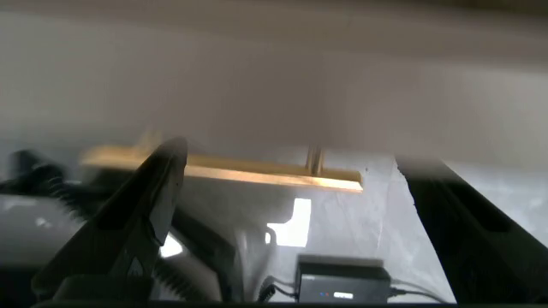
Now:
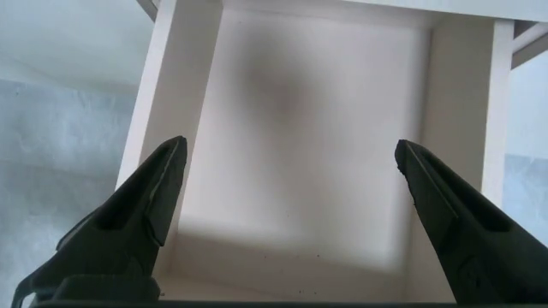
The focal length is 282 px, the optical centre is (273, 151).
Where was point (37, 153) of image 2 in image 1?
out of view
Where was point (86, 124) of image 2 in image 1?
out of view
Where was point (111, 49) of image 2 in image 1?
out of view
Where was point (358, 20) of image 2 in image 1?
out of view
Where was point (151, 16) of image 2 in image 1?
out of view
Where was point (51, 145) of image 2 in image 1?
out of view
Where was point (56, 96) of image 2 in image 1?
out of view
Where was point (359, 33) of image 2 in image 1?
out of view
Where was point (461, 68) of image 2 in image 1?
out of view
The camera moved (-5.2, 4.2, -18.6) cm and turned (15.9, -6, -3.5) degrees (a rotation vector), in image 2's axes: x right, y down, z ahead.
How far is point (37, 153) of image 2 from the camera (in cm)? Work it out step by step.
Same point in image 1: out of view, so can't triangulate
Estimated depth: about 77.8 cm
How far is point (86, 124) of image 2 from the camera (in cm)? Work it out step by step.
Same point in image 1: out of view, so can't triangulate
Estimated depth: about 75.8 cm
